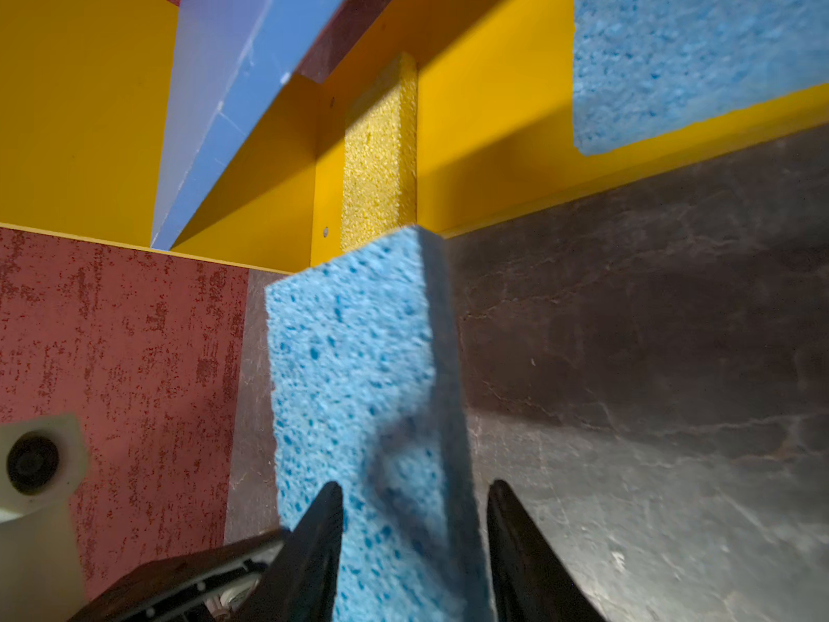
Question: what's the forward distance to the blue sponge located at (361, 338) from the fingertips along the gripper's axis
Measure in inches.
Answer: 1.1 in

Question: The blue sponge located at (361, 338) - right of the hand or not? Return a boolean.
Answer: False

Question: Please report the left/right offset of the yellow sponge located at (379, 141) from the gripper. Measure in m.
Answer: Left by 0.023 m

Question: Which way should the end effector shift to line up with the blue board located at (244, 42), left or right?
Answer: Left

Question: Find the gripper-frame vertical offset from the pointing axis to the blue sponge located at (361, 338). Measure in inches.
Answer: Up by 1.3 in

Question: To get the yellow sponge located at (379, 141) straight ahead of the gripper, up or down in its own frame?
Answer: Up

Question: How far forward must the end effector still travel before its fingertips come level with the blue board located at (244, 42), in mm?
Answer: 44 mm

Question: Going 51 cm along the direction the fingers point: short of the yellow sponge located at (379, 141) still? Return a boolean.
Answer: False

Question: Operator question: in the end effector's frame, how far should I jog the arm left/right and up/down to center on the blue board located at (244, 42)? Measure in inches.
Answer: Left by 1.7 in, up by 4.1 in

